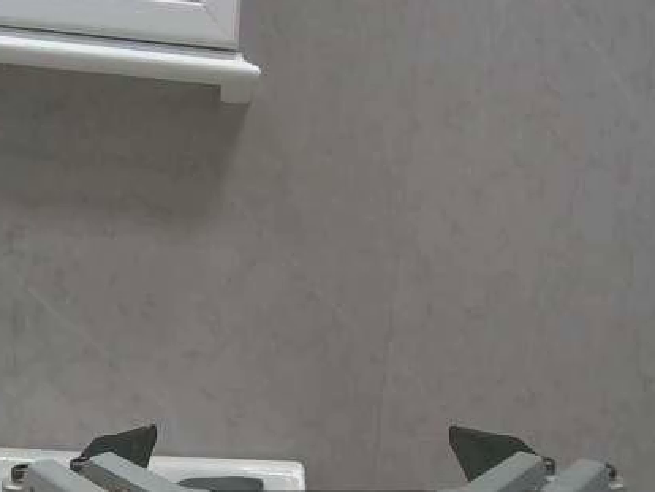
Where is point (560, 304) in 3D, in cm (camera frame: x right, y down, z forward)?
(25.2, 6.5, 69.1)

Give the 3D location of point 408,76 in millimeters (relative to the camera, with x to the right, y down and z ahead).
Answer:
(79, -168, 637)

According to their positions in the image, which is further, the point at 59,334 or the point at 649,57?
the point at 649,57

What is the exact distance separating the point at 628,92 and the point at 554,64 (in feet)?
0.293

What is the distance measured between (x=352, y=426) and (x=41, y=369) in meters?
0.328

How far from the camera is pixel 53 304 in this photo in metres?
0.587

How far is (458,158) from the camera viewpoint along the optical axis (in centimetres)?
65.5

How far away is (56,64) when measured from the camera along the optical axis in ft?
1.560

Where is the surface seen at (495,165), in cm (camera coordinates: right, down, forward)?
(17.2, -8.2, 66.4)

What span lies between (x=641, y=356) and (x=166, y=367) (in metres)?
0.528

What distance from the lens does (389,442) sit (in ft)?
2.183

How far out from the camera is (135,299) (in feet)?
1.972

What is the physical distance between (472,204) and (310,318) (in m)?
0.206

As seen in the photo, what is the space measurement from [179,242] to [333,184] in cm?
16.5

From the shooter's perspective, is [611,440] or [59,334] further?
[611,440]

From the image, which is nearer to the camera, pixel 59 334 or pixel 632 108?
pixel 59 334

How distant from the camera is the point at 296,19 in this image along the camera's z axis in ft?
2.007

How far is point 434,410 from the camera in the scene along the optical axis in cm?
67.2

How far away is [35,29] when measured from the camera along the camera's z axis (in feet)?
1.532

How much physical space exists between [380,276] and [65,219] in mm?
321

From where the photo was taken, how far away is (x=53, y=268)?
1.917ft
